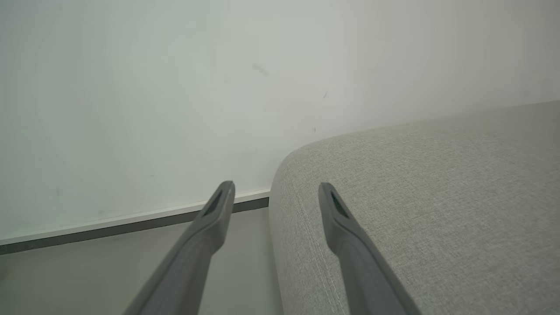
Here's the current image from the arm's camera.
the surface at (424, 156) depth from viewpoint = 260 mm
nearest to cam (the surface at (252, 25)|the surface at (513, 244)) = the surface at (513, 244)
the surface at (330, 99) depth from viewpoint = 563 mm
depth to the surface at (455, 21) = 491 mm
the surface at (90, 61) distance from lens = 432 mm
